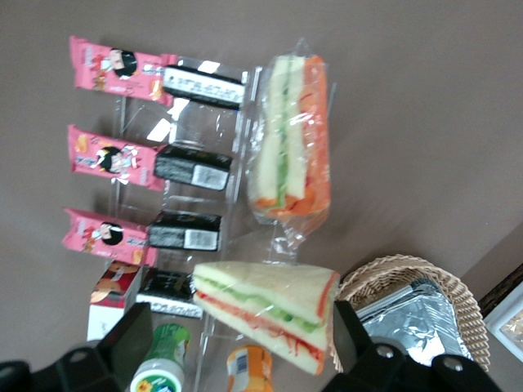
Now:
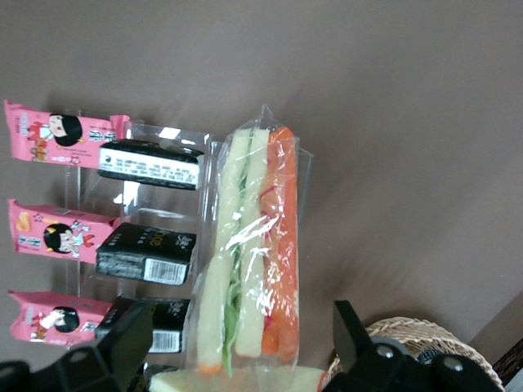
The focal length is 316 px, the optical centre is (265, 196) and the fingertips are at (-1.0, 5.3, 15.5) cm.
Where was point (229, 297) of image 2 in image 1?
[280, 161]
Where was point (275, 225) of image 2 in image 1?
[312, 118]
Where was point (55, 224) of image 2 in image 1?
[108, 147]
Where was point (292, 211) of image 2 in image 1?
[324, 112]
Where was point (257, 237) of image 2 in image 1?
[298, 123]
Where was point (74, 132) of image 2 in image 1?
[130, 66]
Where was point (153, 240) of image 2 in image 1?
[198, 154]
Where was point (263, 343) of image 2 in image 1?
[305, 193]
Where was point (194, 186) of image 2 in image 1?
[239, 105]
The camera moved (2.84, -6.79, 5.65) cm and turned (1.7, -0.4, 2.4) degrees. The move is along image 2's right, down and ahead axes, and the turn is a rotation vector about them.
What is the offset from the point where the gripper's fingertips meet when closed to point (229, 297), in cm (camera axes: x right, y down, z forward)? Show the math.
In image 1: (280, 161)
Lens distortion: small
Corrected for the turn = (280, 161) rotated by (-1.7, 0.4, -2.4) degrees = (281, 170)
Shift in y = 170 - 297 = -127 px
Pixels from centre = 170 - 196 = -26 px
Depth = (focal length · move down - pixels from centre · move ahead) / shift = (316 · (-6.79) - (-26) · 5.65) / (-127) = (-2145.64 - (-146.9)) / (-127) = -1998.74 / (-127) = 15.7 cm
Right of the camera = (x - centre x) · depth / focal length = (229 - 265) · 15.7 / 316 = -1.8 cm
Down from the camera = (y - centre y) · depth / focal length = (297 - 196) · 15.7 / 316 = 5.0 cm
Offset = (right, down, depth) - fingertips = (-1.8, 5.0, 15.7) - (-1.0, 5.3, 15.5) = (-0.8, -0.3, 0.2) cm
Would closing now pinch that exact spot? yes
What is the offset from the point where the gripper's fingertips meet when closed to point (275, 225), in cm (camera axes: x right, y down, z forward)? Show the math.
In image 1: (312, 118)
Lens distortion: small
Corrected for the turn = (312, 118) rotated by (-1.7, 0.4, -2.4) degrees = (311, 126)
Shift in y = 126 - 225 = -99 px
Pixels from centre = 126 - 196 = -70 px
Depth = (focal length · move down - pixels from centre · move ahead) / shift = (316 · (-6.79) - (-70) · 5.65) / (-99) = (-2145.64 - (-395.5)) / (-99) = -1750.14 / (-99) = 17.7 cm
Right of the camera = (x - centre x) · depth / focal length = (275 - 265) · 17.7 / 316 = 0.6 cm
Down from the camera = (y - centre y) · depth / focal length = (225 - 196) · 17.7 / 316 = 1.6 cm
Offset = (right, down, depth) - fingertips = (0.6, 1.6, 17.7) - (-1.0, 5.3, 15.5) = (1.6, -3.7, 2.2) cm
Would closing now pinch that exact spot? no
